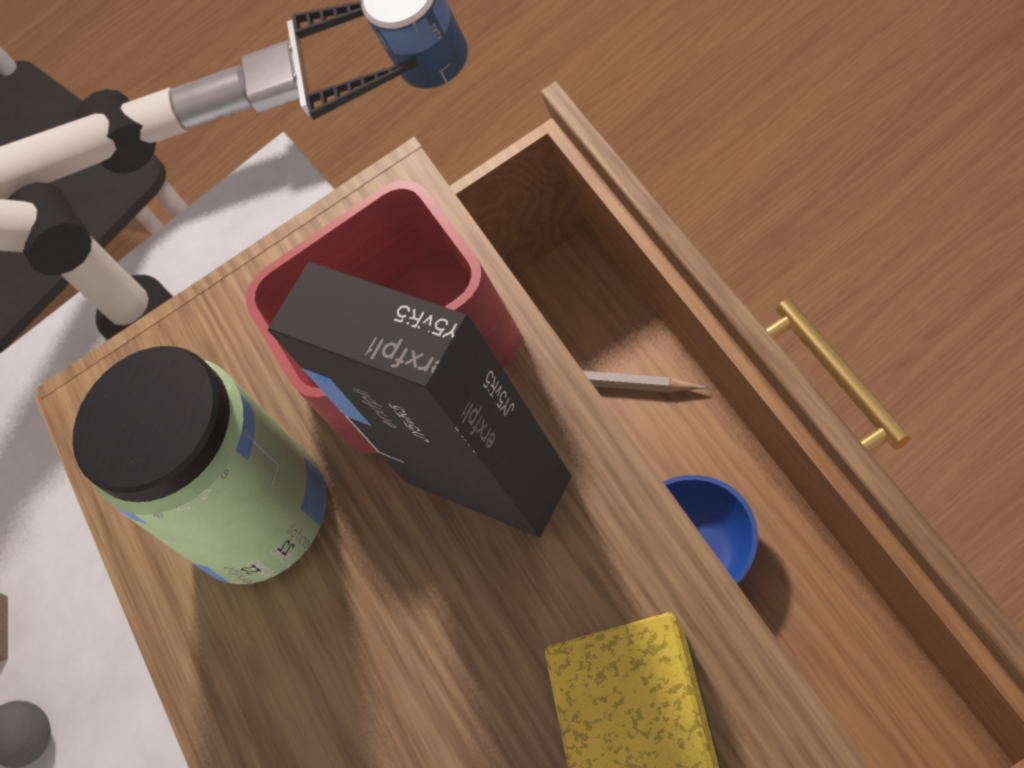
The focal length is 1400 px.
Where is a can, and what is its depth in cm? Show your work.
Position in the image: (419, 38)
Endpoints: (387, 51), (452, 13)
Size in the image = √((452 − 387)² + (51 − 13)²) = 75 px
Physical size ≈ 7.1 cm
Distance = focal length × physical size / size in the image = 1400 × 7.1 / 75 = 132.5 cm
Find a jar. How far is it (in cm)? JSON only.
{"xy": [199, 465], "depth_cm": 63.3}
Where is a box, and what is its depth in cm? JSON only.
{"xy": [423, 395], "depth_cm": 56.6}
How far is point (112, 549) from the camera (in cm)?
76.7
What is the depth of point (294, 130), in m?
2.592
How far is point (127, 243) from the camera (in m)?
2.586
